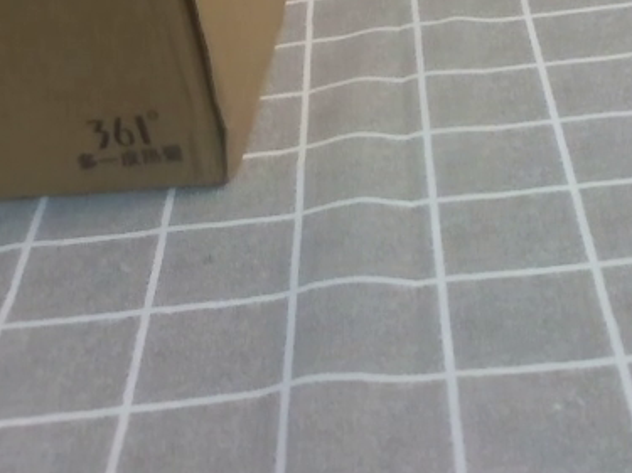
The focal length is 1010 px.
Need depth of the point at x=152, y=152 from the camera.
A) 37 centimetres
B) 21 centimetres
A) 37 centimetres
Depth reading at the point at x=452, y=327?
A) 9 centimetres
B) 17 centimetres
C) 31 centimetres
C) 31 centimetres
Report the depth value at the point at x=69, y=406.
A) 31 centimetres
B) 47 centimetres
A) 31 centimetres
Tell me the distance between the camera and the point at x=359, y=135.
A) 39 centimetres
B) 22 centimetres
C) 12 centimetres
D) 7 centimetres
A) 39 centimetres
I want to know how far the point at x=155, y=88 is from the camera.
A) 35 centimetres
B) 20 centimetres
A) 35 centimetres
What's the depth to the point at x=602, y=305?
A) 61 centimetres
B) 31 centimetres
B) 31 centimetres
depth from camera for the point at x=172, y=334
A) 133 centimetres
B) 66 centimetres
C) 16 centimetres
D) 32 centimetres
D) 32 centimetres
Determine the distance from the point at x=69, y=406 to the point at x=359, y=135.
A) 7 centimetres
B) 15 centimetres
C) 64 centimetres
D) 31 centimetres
B) 15 centimetres
